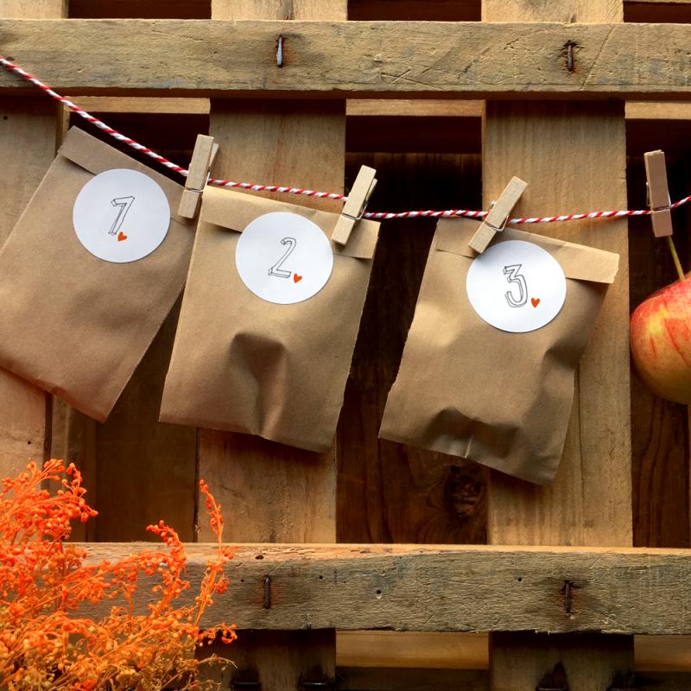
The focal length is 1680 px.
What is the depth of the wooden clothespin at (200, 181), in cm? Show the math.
Endpoints: (209, 135), (185, 218)
Real size ≈ 3.7 cm
Apparent size = √((209 − 185)² + (218 − 135)²) = 86 px
Depth = focal length × real size / apparent size = 1680 × 3.7 / 86 = 72.3 cm
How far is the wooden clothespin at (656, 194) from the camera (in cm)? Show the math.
Endpoints: (653, 150), (664, 237)
Real size ≈ 3.7 cm
Apparent size = √((664 − 653)² + (237 − 150)²) = 88 px
Depth = focal length × real size / apparent size = 1680 × 3.7 / 88 = 70.6 cm
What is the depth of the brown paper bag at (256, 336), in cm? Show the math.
Endpoints: (291, 203), (243, 434)
Real size ≈ 9.9 cm
Apparent size = √((291 − 243)² + (434 − 203)²) = 236 px
Depth = focal length × real size / apparent size = 1680 × 9.9 / 236 = 70.5 cm
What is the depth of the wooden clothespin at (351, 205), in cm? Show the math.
Endpoints: (371, 167), (338, 245)
Real size ≈ 3.6 cm
Apparent size = √((371 − 338)² + (245 − 167)²) = 85 px
Depth = focal length × real size / apparent size = 1680 × 3.6 / 85 = 71.2 cm
